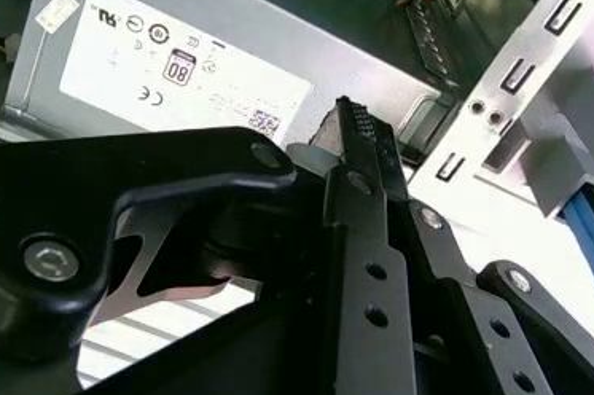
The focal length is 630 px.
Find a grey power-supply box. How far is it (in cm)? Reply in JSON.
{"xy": [188, 10], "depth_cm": 20.2}
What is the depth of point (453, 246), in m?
0.118
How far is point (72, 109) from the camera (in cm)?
22.1
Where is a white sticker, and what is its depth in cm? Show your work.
Location: (142, 66)
Endpoints: (75, 34), (283, 133)
Size in the image = sqrt((283 - 75)^2 + (133 - 34)^2) = 230 px
True size: about 7.7 cm
Distance from the camera = focal length * true size / size in the image = 630 * 7.7 / 230 = 21.1 cm
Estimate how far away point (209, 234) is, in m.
0.110
